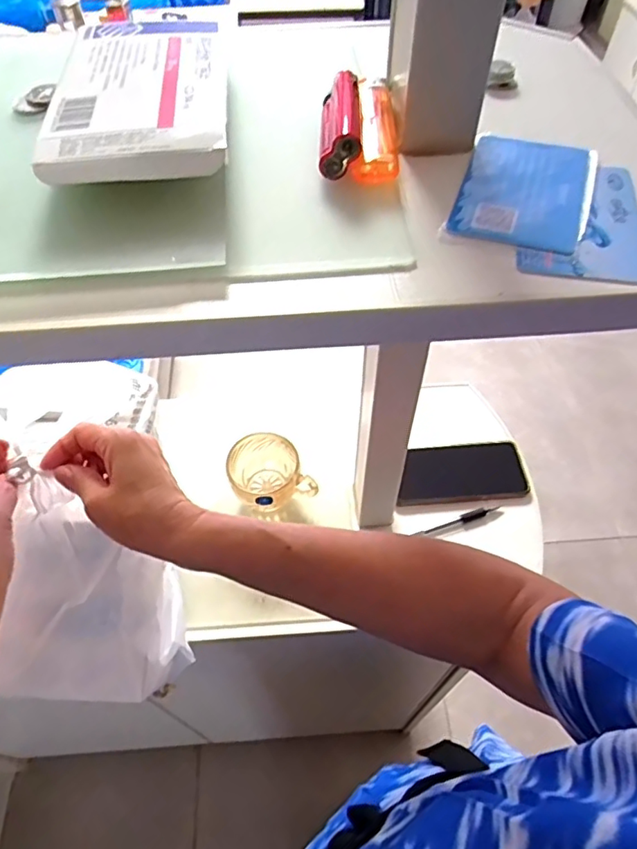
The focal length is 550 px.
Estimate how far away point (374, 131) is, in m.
0.269
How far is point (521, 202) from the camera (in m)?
0.253
